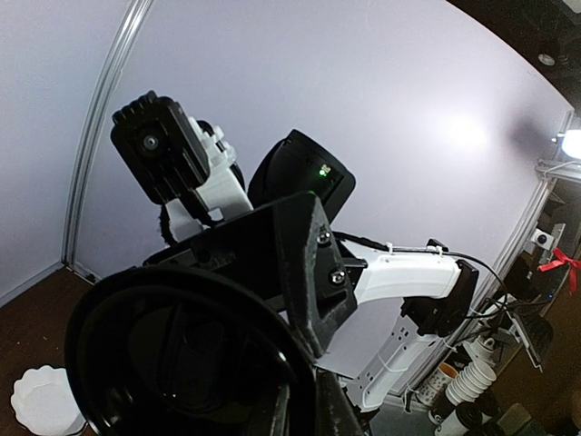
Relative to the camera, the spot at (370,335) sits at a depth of 0.73 m.
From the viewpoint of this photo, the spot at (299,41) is 0.54 m away.
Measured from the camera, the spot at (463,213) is 0.62 m away.
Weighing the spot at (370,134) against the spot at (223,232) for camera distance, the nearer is the spot at (223,232).
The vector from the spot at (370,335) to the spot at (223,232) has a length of 0.67 m.
